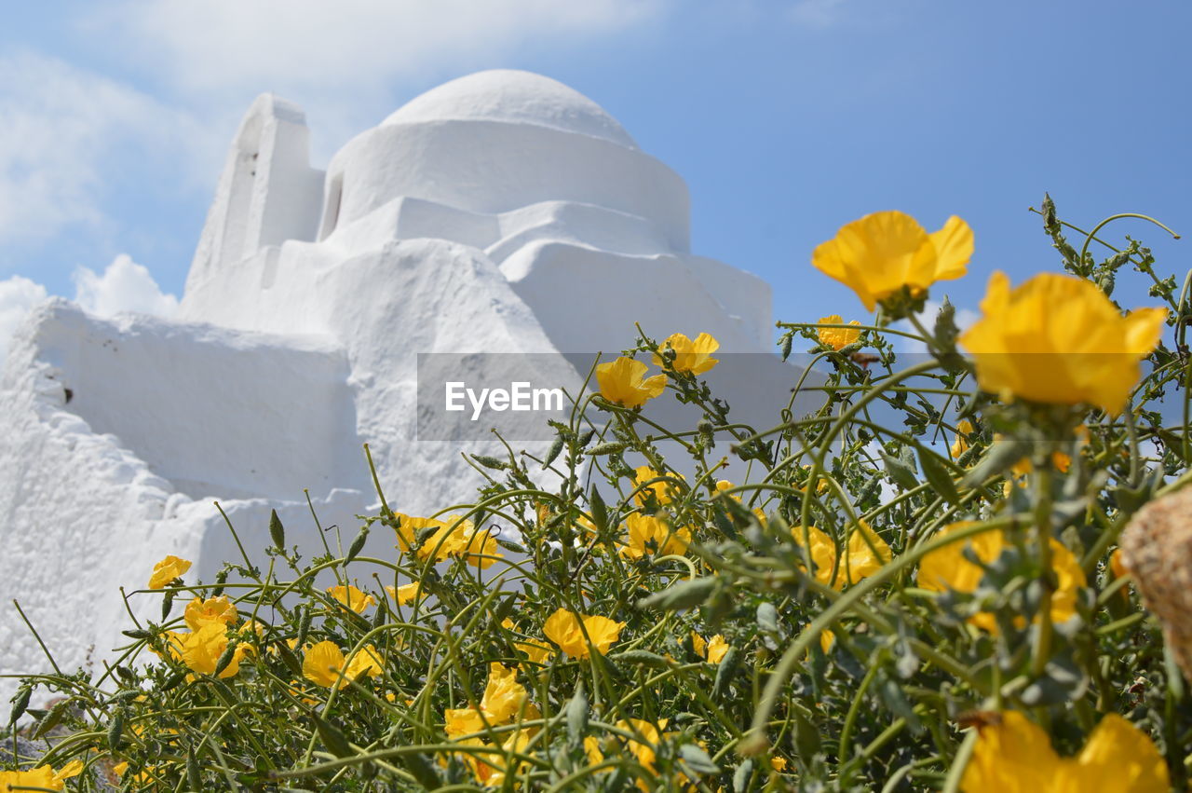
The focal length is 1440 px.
**Question:** What distance separates the spot at (1069, 389) from the yellow flower at (1060, 341)? Reply in plain English.
**Answer:** Just about 1.7 cm.

**Question:** From this vantage point, how far off is the spot at (1069, 389)? Reply in plain English.
**Answer:** Maybe 49.4 cm.

**Question:** How far off is the spot at (940, 265) from the spot at (1022, 582)? Reply in plain English.
**Answer:** The distance is about 11.7 cm.

**Question:** distance from camera to the yellow flower at (1060, 341)? Reply in plain English.
**Answer:** I'd estimate 49.5 cm.

**Question:** I want to know how far the spot at (940, 265) is from the camera. Reply in plain English.
**Answer:** Roughly 52.4 cm.

**Question:** The spot at (1022, 347) is how far from the camera? Reply in plain English.
**Answer:** It's 49.5 cm away.

